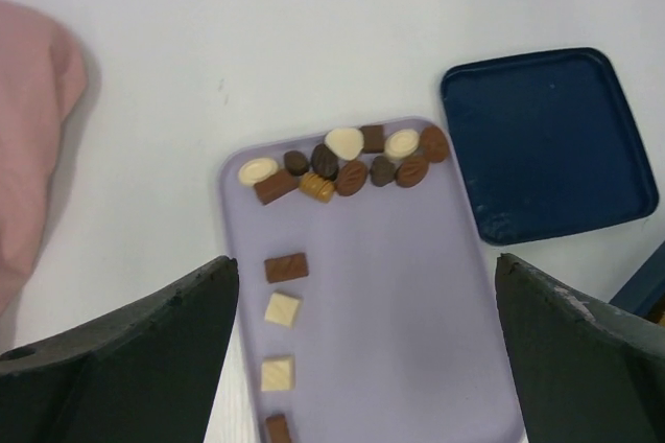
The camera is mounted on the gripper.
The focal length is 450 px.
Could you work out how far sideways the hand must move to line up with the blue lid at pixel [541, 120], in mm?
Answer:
Right: 173 mm.
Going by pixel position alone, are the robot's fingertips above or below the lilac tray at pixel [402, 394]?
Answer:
Above.
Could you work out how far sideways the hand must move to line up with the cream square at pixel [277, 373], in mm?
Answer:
Left: 74 mm.
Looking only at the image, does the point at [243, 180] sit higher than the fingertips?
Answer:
Yes.
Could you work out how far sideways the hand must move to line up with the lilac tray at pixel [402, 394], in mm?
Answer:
Right: 28 mm.
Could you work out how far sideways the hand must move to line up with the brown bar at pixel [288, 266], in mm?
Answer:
Left: 68 mm.
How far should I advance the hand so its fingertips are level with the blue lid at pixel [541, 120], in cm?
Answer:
27.3 cm.
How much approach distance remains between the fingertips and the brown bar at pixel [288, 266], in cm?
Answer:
12.7 cm.
